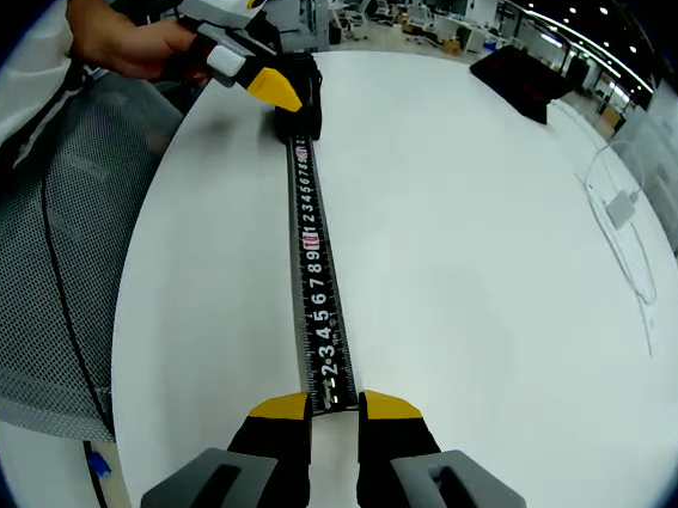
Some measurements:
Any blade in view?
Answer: Yes
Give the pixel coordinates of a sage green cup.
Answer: This image doesn't seem to have a sage green cup in it.
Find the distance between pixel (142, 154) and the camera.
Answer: Approx. 23.1 centimetres
